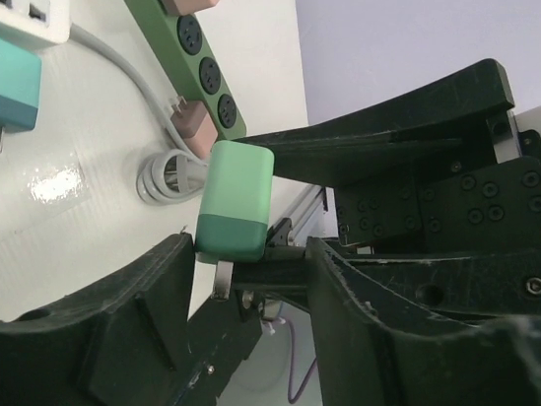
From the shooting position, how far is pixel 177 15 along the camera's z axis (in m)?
0.312

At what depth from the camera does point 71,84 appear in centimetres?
26.8

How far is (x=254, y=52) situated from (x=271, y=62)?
0.188 ft

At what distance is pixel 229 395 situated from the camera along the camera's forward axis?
48.9cm

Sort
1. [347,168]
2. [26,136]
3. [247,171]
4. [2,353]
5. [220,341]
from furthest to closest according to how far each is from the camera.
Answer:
[220,341]
[26,136]
[347,168]
[247,171]
[2,353]

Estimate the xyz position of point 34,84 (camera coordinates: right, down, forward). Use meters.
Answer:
(-0.137, -0.069, 0.218)

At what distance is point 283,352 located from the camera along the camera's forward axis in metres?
0.651

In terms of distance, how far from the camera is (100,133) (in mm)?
293

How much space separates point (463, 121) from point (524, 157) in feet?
0.086

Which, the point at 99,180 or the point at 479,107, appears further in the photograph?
the point at 99,180

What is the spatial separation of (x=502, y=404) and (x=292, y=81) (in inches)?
26.08

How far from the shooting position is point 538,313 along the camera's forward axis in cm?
12.9

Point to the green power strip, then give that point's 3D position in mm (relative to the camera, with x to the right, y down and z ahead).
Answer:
[186,28], at (-75, -156, 339)

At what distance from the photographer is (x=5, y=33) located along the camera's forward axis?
0.679 ft

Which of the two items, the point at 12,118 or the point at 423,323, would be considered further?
the point at 12,118

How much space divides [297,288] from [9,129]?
191 mm

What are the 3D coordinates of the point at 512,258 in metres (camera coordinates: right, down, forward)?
(0.085, 0.019, 0.137)

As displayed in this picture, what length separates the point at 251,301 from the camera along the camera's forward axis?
0.530m
